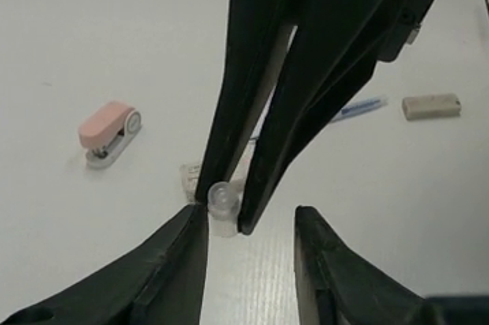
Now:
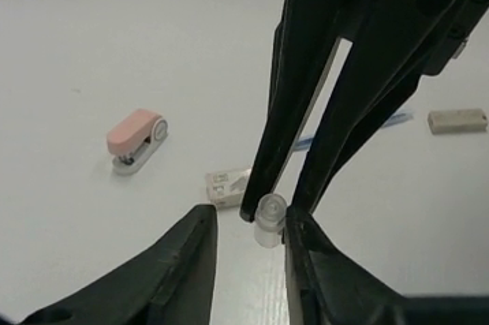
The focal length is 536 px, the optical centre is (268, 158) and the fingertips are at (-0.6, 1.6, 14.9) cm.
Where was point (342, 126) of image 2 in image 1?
[289, 113]
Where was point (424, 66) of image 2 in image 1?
[377, 52]
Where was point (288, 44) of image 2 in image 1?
[233, 31]
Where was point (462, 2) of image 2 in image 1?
out of view
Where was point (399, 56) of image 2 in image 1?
[343, 41]
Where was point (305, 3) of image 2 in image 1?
out of view
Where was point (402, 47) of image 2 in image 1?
[345, 31]
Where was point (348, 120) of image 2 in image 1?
[296, 107]
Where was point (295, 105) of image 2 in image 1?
[243, 93]
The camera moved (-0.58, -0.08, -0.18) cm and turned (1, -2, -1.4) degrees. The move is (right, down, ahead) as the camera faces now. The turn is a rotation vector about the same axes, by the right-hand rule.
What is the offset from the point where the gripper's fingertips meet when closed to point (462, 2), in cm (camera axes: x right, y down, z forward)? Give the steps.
Match in image 1: out of view, so can't triangulate
Depth by eye ≈ 14.5 cm
Right of the camera = (x − centre x) × depth / focal length = (462 − 268) × 14.5 / 536 = 5.2 cm
Down from the camera = (y − centre y) × depth / focal length = (2 − 158) × 14.5 / 536 = -4.2 cm
Offset = (right, down, depth) − fingertips = (5.2, -4.2, 14.5) − (-0.6, 1.6, 14.9) = (5.8, -5.8, -0.4) cm
If I closed now, would that point be between the fingertips? no
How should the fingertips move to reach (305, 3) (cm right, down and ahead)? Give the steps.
Match in image 1: out of view, so can't triangulate
Depth by eye ≈ 13.6 cm
Right of the camera = (x − centre x) × depth / focal length = (305 − 268) × 13.6 / 536 = 0.9 cm
Down from the camera = (y − centre y) × depth / focal length = (3 − 158) × 13.6 / 536 = -3.9 cm
Offset = (right, down, depth) − fingertips = (0.9, -3.9, 13.6) − (-0.6, 1.6, 14.9) = (1.5, -5.5, -1.3) cm
If I closed now, would that point be between the fingertips? no
